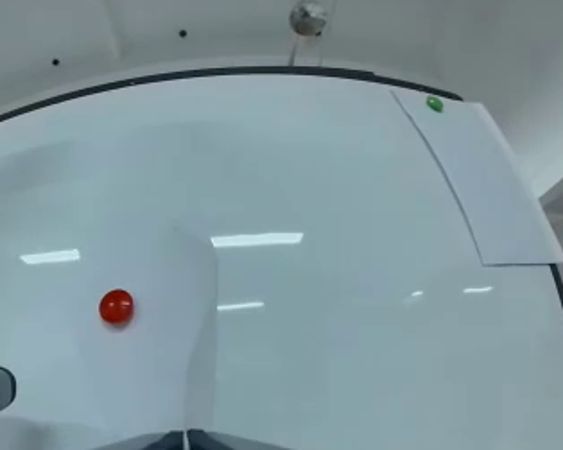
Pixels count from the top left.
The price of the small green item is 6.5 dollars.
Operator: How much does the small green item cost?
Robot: 6.5 dollars
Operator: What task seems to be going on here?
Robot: putting up or removing papers on a whiteboard
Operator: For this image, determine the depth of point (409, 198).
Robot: around 0.31 m
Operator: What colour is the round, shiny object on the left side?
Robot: red
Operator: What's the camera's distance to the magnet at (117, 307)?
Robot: around 0.17 m
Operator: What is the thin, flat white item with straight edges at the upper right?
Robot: a sheet of paper
